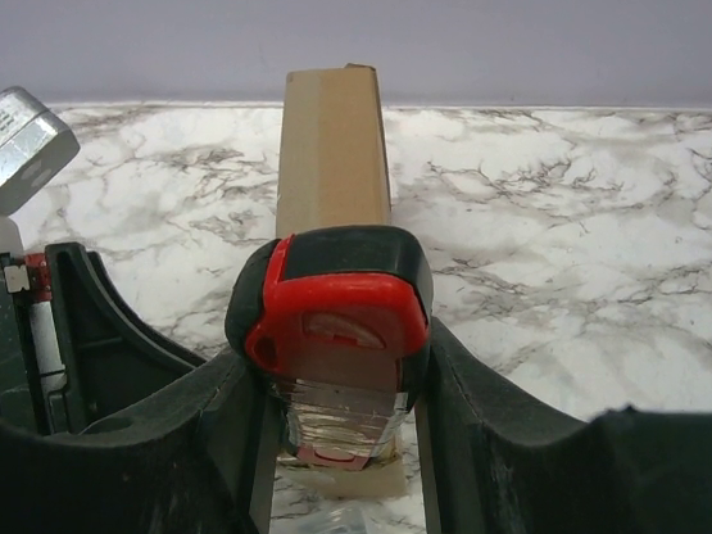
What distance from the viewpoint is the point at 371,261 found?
0.295 feet

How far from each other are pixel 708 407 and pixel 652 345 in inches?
2.42

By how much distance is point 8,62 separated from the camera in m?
0.60

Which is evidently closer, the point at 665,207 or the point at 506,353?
the point at 506,353

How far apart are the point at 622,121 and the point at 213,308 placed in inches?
18.74

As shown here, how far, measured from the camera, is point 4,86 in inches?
25.07

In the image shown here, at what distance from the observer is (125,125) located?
23.80 inches

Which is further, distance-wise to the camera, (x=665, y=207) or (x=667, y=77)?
(x=667, y=77)

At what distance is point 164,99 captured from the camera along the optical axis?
0.62 meters

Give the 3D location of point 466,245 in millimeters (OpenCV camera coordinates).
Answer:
(107, -20, 483)

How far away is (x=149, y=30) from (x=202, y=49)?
0.06 metres

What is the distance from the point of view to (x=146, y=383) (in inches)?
7.77

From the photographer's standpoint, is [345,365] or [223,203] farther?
[223,203]

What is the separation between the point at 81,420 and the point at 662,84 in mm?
608

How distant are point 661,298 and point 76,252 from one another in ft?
1.49

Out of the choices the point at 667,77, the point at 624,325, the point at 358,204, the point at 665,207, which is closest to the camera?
the point at 358,204

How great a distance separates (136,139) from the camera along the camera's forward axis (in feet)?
1.94

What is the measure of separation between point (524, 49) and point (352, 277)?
51.2 cm

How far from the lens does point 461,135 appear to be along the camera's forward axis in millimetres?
549

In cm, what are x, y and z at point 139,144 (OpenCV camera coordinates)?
(-25.1, -14.2, 58.7)

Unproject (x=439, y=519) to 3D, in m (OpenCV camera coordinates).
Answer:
(0.018, 0.055, 0.109)

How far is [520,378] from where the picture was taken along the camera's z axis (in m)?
0.42

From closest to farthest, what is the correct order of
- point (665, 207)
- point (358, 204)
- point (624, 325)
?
point (358, 204) < point (624, 325) < point (665, 207)
